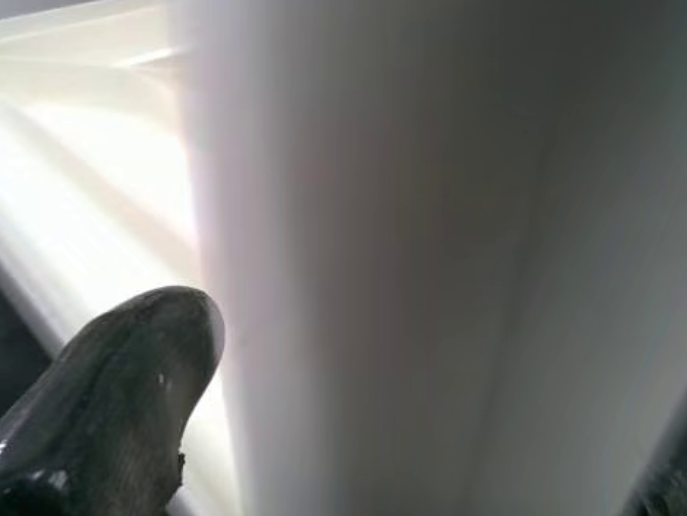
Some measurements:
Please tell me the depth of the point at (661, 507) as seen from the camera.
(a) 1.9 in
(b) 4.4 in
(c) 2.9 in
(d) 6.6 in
c
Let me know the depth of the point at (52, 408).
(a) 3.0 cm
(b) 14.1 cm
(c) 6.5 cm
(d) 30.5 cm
c
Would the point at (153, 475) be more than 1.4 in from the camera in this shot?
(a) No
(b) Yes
b
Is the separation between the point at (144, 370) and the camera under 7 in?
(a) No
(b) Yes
b
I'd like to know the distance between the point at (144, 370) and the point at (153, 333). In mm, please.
7 mm
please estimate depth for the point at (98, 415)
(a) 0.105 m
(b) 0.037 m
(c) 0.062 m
c
